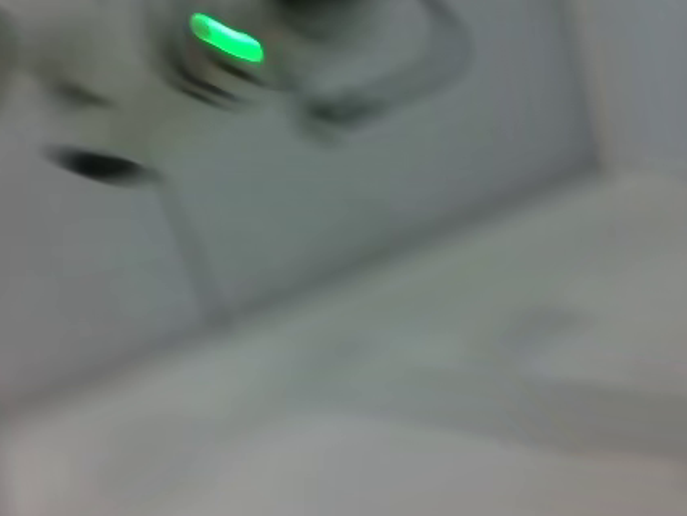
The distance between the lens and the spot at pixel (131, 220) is 0.748 metres.
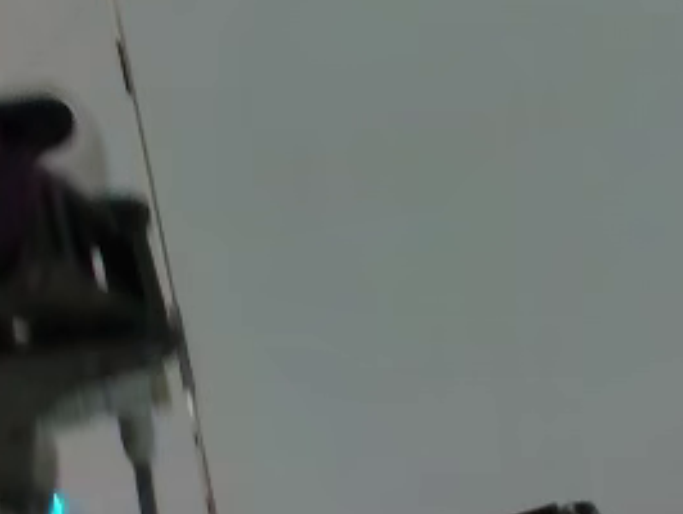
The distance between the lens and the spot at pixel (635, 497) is 0.824 metres.
